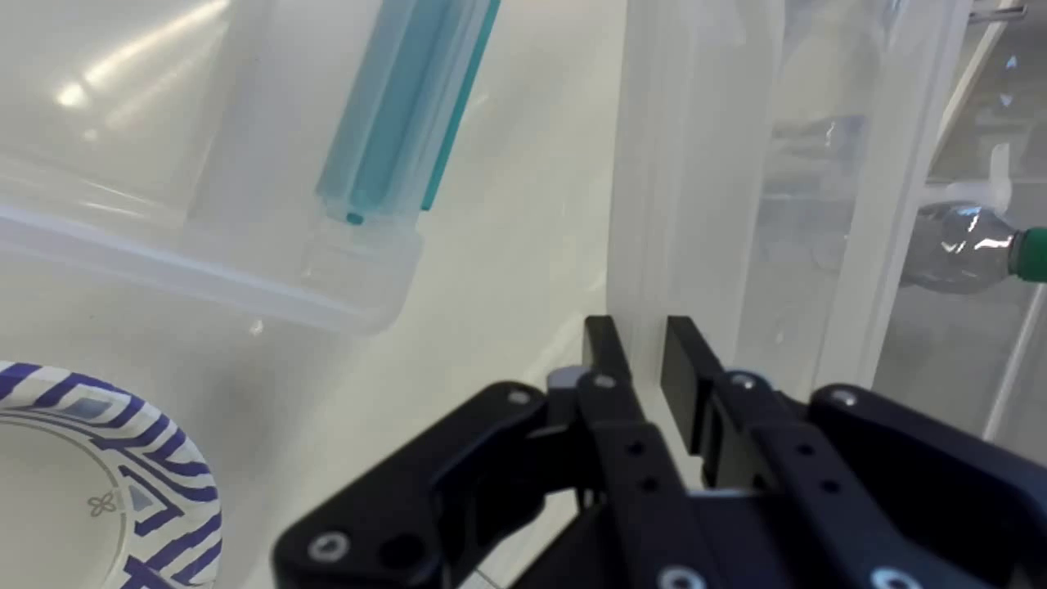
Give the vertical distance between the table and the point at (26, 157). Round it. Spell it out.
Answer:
zero centimetres
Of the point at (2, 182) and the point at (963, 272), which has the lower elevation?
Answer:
the point at (2, 182)
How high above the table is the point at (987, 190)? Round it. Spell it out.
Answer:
eighteen centimetres
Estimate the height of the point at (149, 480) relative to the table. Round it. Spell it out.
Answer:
two centimetres
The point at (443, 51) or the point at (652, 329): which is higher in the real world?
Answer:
the point at (652, 329)
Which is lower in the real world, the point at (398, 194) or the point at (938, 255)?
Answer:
the point at (398, 194)
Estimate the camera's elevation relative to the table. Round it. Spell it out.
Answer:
twenty-eight centimetres
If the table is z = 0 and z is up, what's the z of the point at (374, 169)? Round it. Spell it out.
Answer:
eleven centimetres
